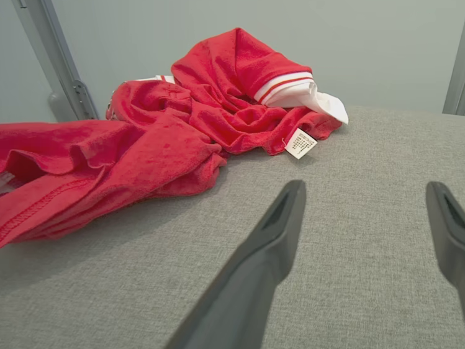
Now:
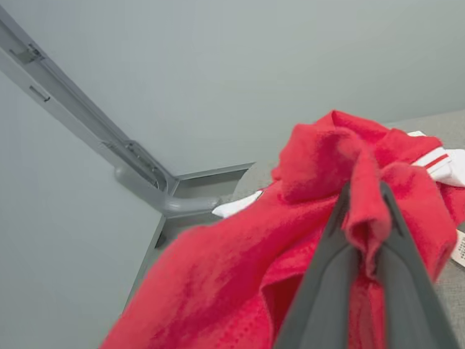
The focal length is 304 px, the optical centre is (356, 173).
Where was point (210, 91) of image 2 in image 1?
[172, 58]
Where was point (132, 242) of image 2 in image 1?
hidden
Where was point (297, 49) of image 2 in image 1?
hidden
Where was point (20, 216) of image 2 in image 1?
out of view
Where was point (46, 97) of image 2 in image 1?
[23, 5]
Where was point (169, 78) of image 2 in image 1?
[140, 35]
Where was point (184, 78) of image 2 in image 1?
[153, 39]
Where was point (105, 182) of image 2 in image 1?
[37, 101]
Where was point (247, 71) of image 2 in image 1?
hidden
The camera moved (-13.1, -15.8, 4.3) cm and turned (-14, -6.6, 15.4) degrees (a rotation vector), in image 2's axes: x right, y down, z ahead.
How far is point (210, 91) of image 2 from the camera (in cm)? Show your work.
Match in image 1: (172, 58)
Lens distortion: small
Without the rotation = (172, 58) rotated by (14, 6.6, -15.4) degrees = (166, 29)
Shift in y = 29 − 91 = -62 px
Pixels from centre = 29 − 173 = -144 px
Depth = (focal length × move down − pixels from centre × move ahead) / shift = (304 × (-15.8) − (-144) × 4.3) / (-62) = (-4803.2 − (-619.2)) / (-62) = -4184 / (-62) = 67.5 cm
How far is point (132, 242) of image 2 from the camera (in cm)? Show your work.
Match in image 1: hidden, so can't triangulate
Estimated depth ≈ 69.2 cm
